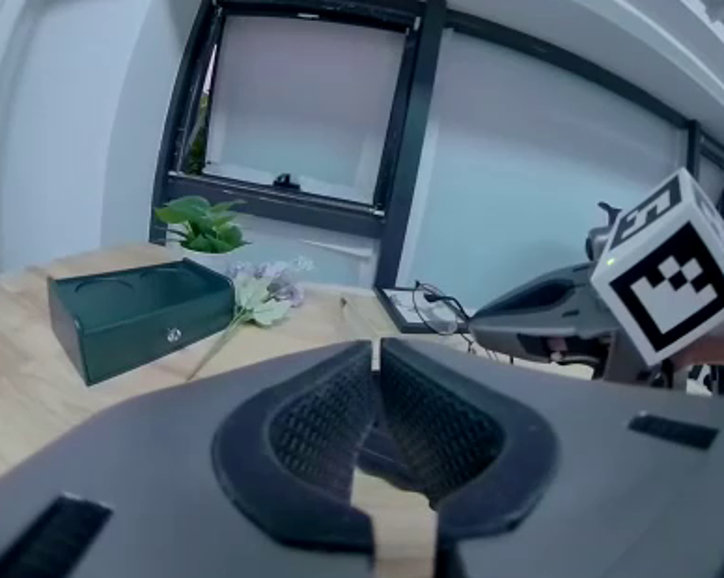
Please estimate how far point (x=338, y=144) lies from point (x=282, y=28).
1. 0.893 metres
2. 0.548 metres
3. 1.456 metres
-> 2. 0.548 metres
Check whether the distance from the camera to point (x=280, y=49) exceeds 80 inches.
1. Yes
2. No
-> 2. No
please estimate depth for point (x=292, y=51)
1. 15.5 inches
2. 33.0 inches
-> 2. 33.0 inches
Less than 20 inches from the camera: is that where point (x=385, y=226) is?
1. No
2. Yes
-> 1. No
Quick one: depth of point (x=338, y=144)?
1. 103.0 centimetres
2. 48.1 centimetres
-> 1. 103.0 centimetres
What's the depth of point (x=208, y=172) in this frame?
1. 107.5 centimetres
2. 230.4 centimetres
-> 1. 107.5 centimetres
